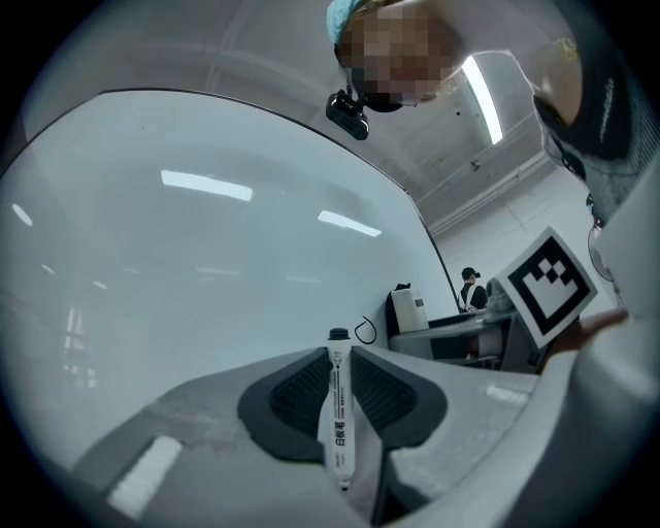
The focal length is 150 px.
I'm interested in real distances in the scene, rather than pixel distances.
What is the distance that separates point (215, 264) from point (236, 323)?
50 millimetres

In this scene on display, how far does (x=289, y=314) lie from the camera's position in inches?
5.06

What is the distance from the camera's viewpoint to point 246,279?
119 millimetres

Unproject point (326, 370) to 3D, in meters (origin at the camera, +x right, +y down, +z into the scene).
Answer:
(-0.004, 0.072, 0.095)

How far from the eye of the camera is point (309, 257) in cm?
16.6

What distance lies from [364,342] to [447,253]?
2.216 meters

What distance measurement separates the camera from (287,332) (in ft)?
0.396

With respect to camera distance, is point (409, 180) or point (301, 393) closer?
point (301, 393)

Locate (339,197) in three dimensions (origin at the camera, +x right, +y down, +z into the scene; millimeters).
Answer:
(14, -116, 250)

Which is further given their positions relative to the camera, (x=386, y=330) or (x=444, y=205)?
(x=444, y=205)

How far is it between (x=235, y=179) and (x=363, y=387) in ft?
0.741

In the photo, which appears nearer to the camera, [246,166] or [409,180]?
[246,166]

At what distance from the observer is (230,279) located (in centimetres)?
11.2

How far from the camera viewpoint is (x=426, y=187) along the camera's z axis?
5.396 feet

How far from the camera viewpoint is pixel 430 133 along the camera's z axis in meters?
1.096

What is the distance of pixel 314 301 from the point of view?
0.483ft

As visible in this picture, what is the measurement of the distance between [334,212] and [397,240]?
0.529 ft
